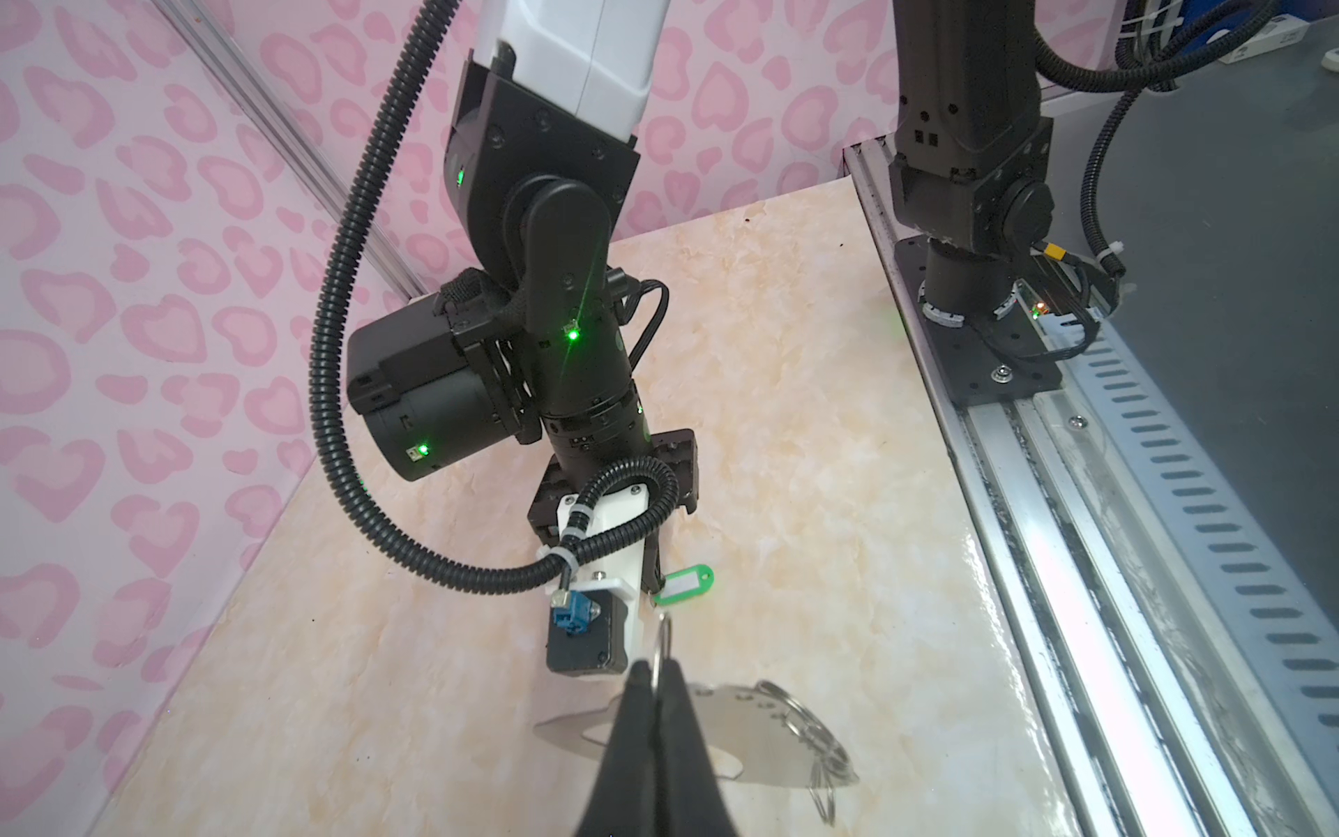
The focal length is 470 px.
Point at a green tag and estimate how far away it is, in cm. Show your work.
Location: (690, 582)
Endpoints: (658, 593), (713, 574)
Size in the image = sqrt((713 - 658)**2 + (593 - 574)**2) = 58 px
Physical size ~ 4.3 cm
Distance from the camera = focal length * physical size / size in the image = 470 * 4.3 / 58 = 34.8 cm
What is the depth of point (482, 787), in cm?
31.2
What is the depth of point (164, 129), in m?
0.54
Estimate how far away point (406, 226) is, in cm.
76.4
